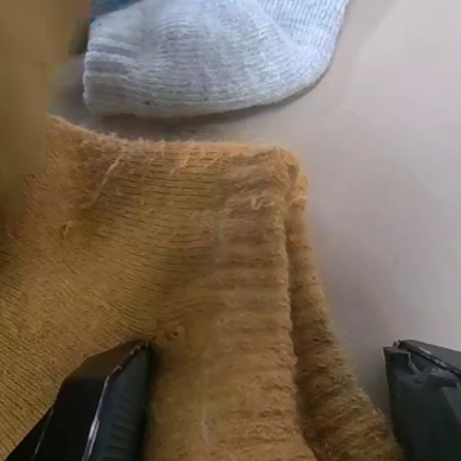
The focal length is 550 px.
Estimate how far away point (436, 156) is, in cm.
12.1
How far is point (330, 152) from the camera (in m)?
0.12
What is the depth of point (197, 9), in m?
0.14
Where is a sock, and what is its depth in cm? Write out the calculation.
Location: (213, 42)
Edges: (88, 45), (334, 45)
Apparent size = 334 - 88 = 246 px
Actual size ≈ 6.1 cm
Distance from the camera = focal length × actual size / apparent size = 550 × 6.1 / 246 = 13.6 cm
